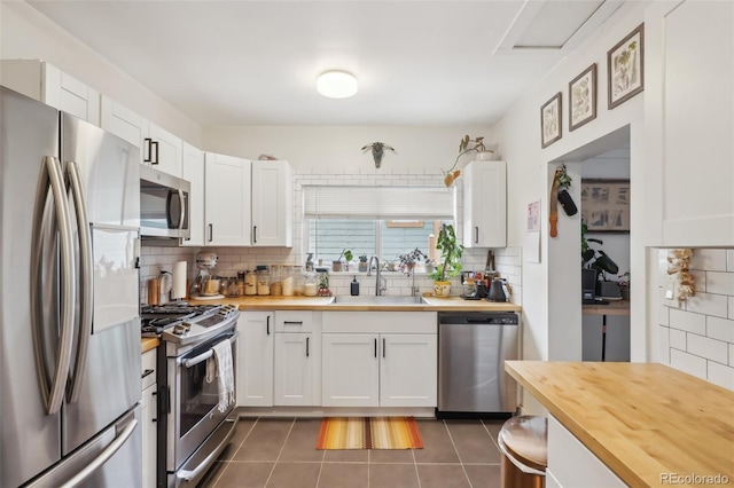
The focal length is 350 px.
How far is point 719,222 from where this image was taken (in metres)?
0.92

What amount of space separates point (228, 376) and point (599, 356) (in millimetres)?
2881

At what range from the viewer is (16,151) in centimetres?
96

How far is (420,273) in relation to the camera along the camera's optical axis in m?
3.44

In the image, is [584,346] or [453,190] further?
[453,190]

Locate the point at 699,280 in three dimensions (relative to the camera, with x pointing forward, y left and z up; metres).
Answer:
(1.30, -1.24, -0.14)

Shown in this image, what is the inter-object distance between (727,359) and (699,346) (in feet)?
0.33

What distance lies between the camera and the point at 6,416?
2.99 feet

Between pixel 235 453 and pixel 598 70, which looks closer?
pixel 598 70

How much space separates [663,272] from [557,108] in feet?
4.09

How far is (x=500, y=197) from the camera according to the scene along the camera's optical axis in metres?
3.11

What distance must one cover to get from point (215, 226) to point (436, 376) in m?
2.22

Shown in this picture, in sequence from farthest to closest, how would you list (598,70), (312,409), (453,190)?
1. (453,190)
2. (312,409)
3. (598,70)

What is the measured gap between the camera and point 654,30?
117cm

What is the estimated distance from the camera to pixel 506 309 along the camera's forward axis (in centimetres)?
274

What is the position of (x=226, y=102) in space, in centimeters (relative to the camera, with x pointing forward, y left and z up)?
(289, 117, 118)

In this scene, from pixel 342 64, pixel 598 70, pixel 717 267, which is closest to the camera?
pixel 717 267

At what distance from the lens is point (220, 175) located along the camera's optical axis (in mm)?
3012

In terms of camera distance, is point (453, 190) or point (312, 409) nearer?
point (312, 409)

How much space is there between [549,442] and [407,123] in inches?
112

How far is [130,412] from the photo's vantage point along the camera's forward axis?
56.8 inches

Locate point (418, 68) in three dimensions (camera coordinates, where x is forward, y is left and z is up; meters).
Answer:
(2.31, -0.34, 1.17)

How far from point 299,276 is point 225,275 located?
73 cm
